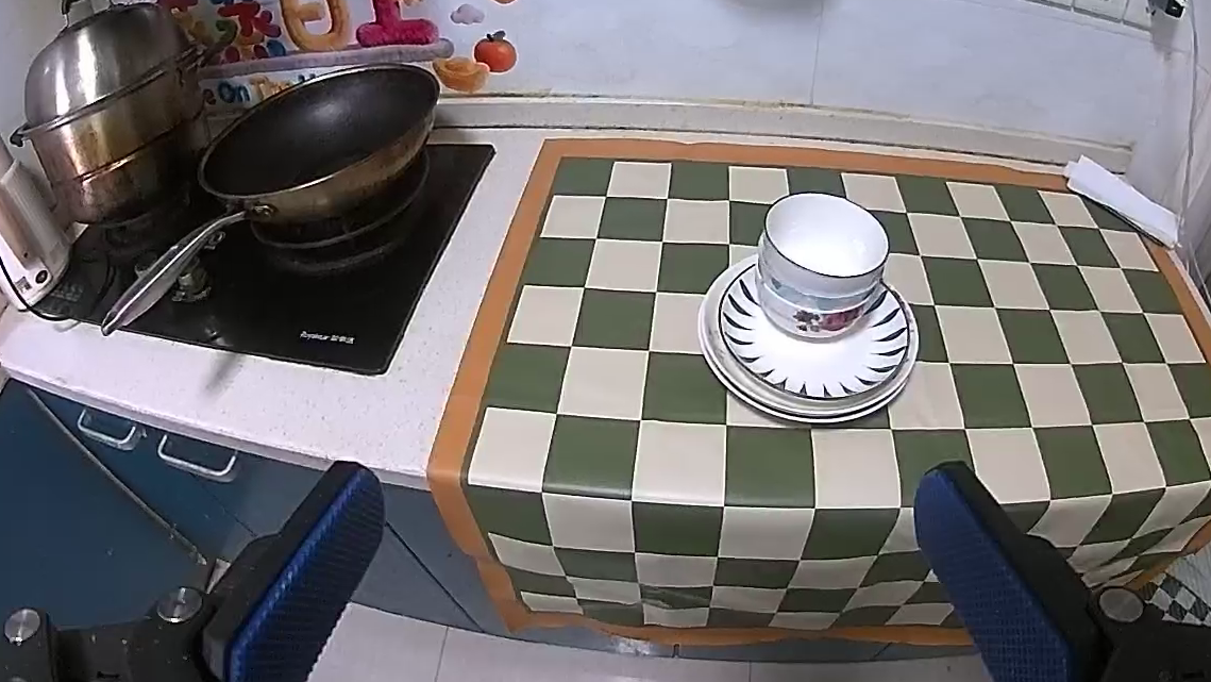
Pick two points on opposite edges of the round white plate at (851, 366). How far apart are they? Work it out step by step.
True size ≈ 18.6 cm
Edge pixels: (718, 324), (916, 353)
Apparent size = √((916 − 718)² + (353 − 324)²) = 200 px
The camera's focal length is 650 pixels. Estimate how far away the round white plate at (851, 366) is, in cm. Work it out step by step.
Distance from the camera = focal length × true size / apparent size = 650 × 18.6 / 200 = 60.5 cm
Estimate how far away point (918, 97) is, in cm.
83.0
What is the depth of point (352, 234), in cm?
66.7
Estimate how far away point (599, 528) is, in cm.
53.3
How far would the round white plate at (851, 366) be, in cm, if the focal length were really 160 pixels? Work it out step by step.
Distance from the camera = focal length × true size / apparent size = 160 × 18.6 / 200 = 14.9 cm
